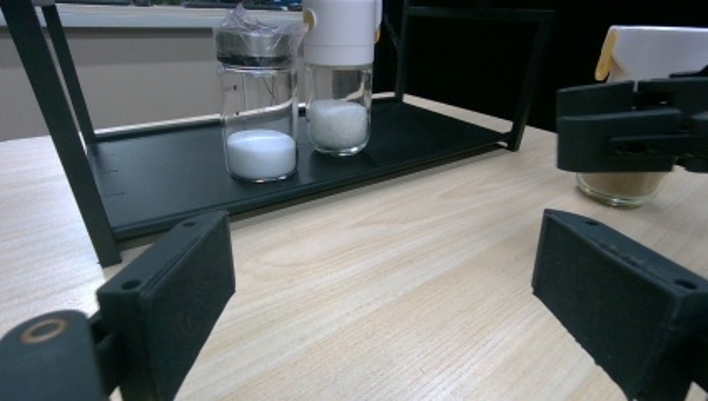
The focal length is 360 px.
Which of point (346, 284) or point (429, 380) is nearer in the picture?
point (429, 380)

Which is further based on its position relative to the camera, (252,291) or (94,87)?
(94,87)

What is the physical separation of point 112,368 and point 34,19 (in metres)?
0.161

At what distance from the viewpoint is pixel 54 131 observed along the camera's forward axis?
6.63 inches

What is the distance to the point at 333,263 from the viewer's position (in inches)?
8.39

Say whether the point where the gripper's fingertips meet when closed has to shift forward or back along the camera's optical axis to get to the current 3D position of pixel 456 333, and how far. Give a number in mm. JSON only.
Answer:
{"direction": "forward", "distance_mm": 56}

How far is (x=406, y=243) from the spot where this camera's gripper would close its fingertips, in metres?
0.124

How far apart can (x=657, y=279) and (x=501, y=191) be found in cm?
26.0

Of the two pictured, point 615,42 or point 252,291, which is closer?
point 252,291

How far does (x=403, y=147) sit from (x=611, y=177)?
17.7cm

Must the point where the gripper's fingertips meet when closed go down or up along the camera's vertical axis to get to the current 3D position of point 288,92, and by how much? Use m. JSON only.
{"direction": "up", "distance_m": 0.086}

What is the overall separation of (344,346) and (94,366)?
0.120 meters

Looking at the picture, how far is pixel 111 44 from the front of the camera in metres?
1.311

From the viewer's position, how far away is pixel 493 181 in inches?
12.85

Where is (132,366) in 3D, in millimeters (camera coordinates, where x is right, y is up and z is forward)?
(-40, -30, 65)

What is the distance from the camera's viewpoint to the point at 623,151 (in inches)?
5.51

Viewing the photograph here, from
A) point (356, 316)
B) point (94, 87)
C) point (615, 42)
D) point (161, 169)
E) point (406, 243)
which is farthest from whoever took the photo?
point (94, 87)

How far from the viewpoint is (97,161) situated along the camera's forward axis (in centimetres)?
30.3

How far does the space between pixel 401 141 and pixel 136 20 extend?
1377 mm

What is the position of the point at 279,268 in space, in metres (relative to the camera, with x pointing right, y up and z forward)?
(-0.042, -0.038, 0.207)

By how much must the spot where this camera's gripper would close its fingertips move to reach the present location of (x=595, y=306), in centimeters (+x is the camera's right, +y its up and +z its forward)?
(4.0, -1.4, -4.0)

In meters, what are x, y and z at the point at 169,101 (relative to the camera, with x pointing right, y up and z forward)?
(-0.770, 0.417, 1.506)

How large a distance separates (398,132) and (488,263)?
0.225 meters

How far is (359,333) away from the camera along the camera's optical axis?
167 mm

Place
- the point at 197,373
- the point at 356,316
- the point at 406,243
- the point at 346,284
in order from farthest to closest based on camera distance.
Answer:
the point at 406,243 → the point at 346,284 → the point at 356,316 → the point at 197,373

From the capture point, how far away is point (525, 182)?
1.071 ft

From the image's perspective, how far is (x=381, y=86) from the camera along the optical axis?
1528mm
